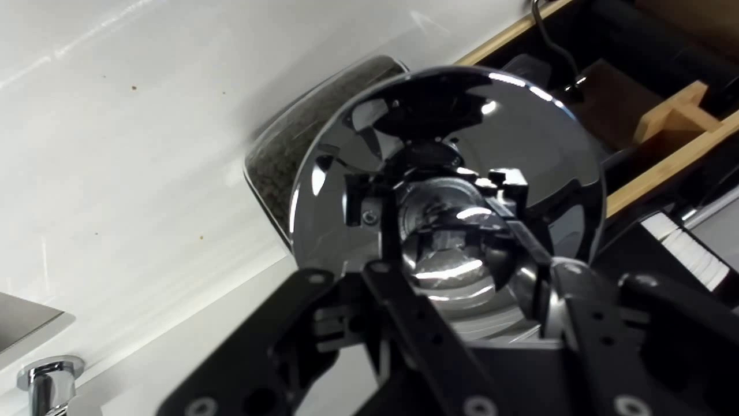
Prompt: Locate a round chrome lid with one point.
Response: [543, 150]

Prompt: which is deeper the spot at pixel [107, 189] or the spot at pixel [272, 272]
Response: The spot at pixel [272, 272]

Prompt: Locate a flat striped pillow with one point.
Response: Flat striped pillow not visible

